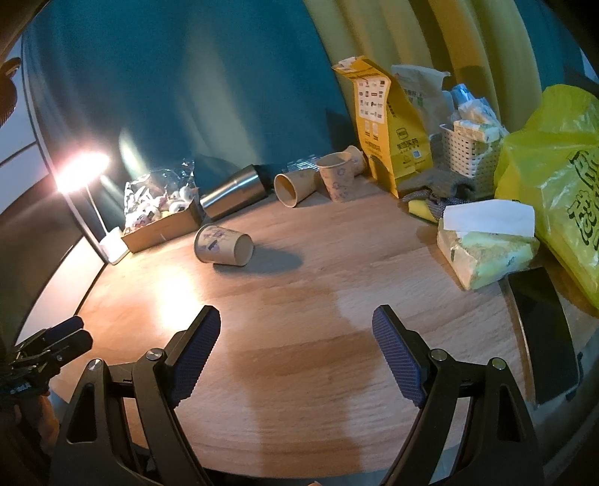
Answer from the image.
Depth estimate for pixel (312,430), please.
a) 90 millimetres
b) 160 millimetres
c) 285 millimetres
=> b) 160 millimetres
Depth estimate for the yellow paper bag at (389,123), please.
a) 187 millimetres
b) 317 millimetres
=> b) 317 millimetres
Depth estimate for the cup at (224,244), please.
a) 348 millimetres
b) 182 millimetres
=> a) 348 millimetres
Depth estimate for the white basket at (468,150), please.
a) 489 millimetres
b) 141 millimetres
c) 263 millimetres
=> c) 263 millimetres
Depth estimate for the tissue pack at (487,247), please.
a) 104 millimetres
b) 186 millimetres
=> b) 186 millimetres
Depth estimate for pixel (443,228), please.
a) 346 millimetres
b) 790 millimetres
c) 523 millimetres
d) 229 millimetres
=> d) 229 millimetres
